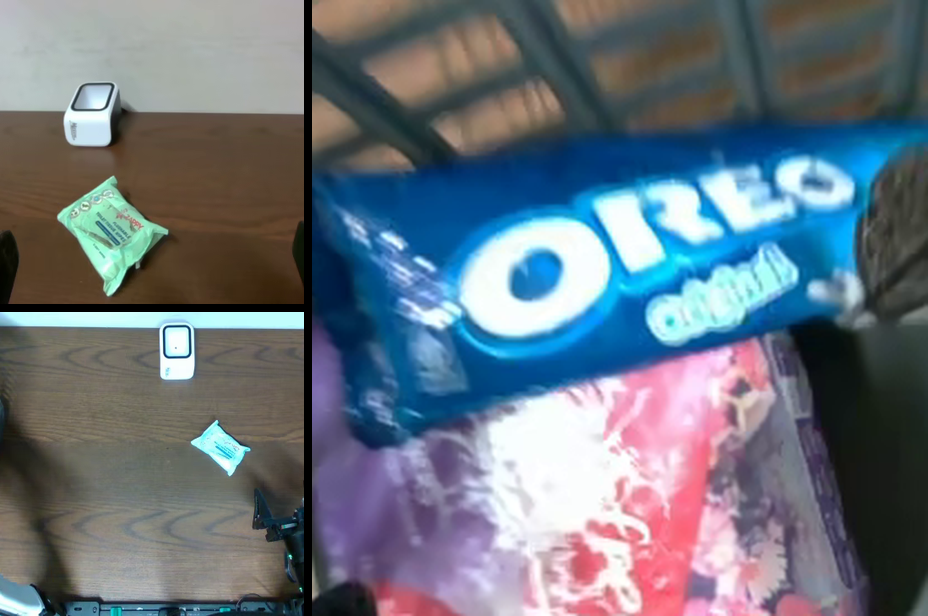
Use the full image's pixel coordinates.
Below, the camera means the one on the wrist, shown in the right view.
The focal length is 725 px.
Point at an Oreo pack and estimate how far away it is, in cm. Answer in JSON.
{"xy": [697, 249], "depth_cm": 14.8}
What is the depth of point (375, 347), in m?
0.154
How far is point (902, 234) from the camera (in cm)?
16.0
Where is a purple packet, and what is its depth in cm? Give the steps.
Location: (609, 550)
Opposite edges: (324, 544), (844, 544)
Apparent size = 844 - 324 = 520 px
Physical size ≈ 12.4 cm
Distance from the camera = focal length · physical size / apparent size = 725 · 12.4 / 520 = 17.3 cm
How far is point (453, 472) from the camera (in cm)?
16.7
